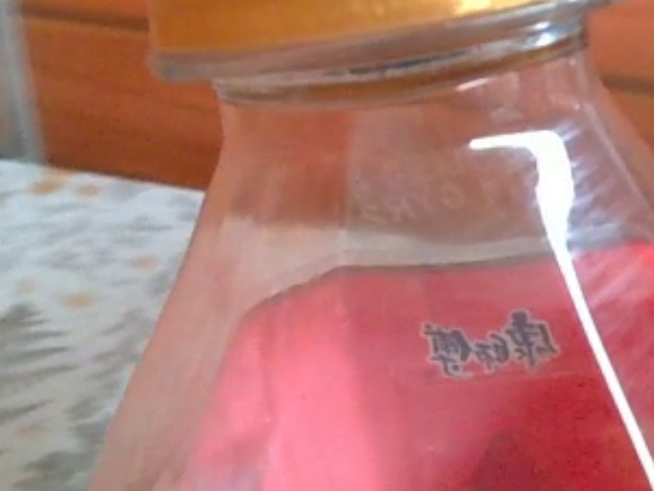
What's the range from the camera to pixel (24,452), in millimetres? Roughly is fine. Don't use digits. four hundred eighty-six millimetres
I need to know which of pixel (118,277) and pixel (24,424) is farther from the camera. pixel (118,277)
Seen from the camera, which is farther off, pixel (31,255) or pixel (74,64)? pixel (74,64)
